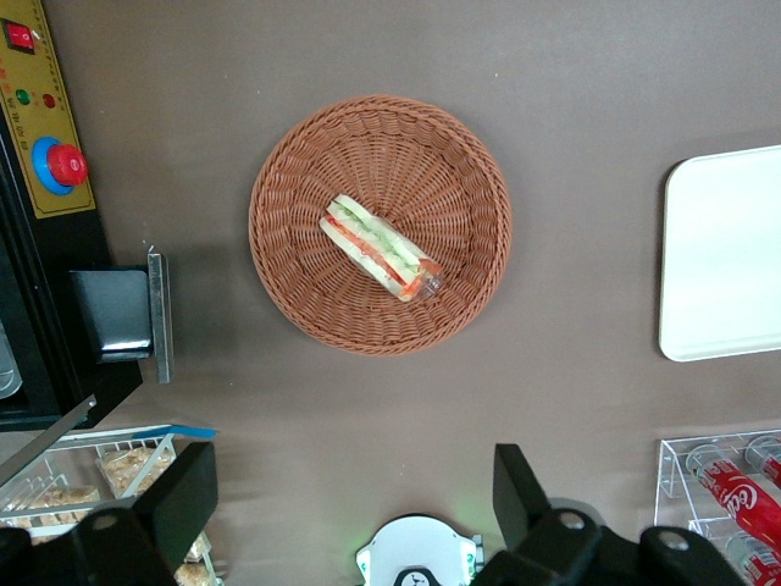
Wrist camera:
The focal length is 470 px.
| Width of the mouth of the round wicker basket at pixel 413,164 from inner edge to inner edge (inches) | 10.8 inches |
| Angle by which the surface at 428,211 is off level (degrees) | 4° |
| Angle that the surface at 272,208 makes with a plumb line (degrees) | 31° |
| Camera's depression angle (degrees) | 71° |
